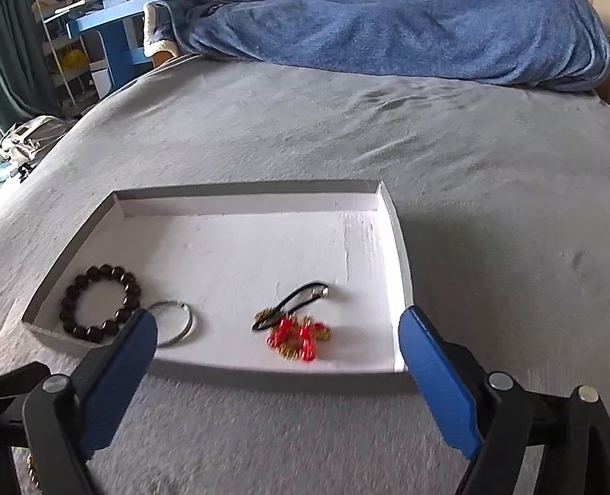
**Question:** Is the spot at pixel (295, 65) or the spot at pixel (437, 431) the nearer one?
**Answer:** the spot at pixel (437, 431)

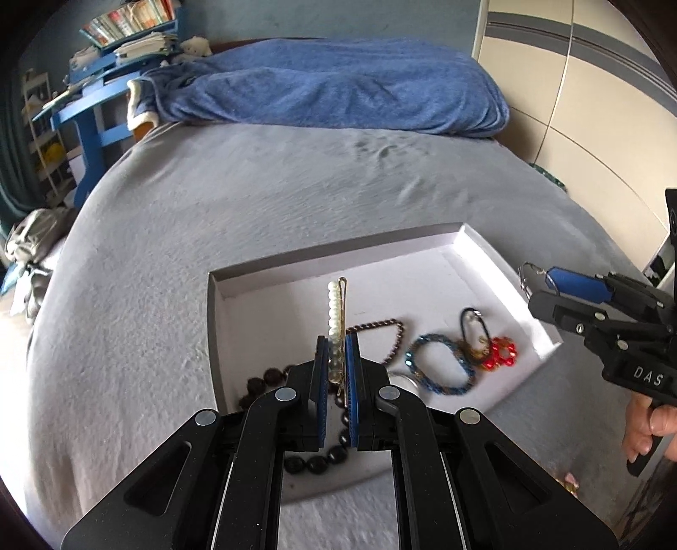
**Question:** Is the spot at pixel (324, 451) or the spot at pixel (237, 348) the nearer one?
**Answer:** the spot at pixel (324, 451)

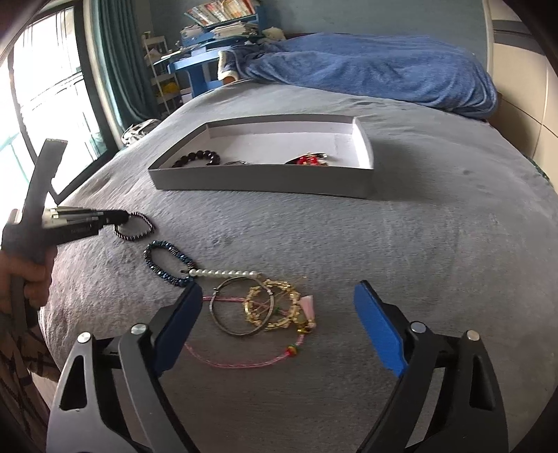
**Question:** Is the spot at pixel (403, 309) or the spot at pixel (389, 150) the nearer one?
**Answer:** the spot at pixel (403, 309)

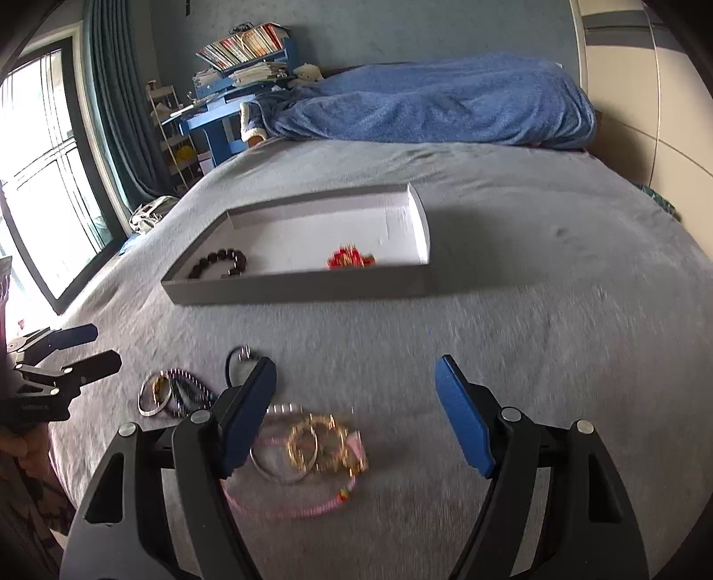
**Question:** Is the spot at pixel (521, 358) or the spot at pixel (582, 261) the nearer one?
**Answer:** the spot at pixel (521, 358)

